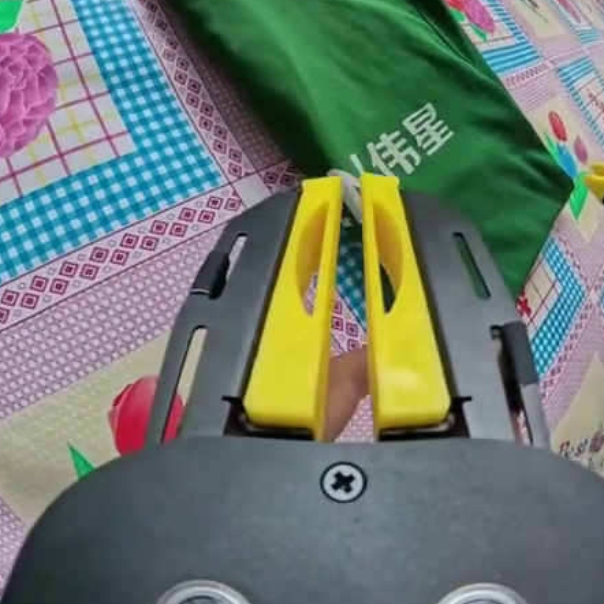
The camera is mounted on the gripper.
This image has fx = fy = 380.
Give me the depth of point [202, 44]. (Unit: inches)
9.6 inches.
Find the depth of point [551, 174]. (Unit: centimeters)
38.2 centimeters.
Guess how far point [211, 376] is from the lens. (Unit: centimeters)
7.7 centimeters.
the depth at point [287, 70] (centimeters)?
24.4 centimeters.
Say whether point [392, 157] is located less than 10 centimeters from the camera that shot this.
No.
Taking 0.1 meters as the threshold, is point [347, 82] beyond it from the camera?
Yes.
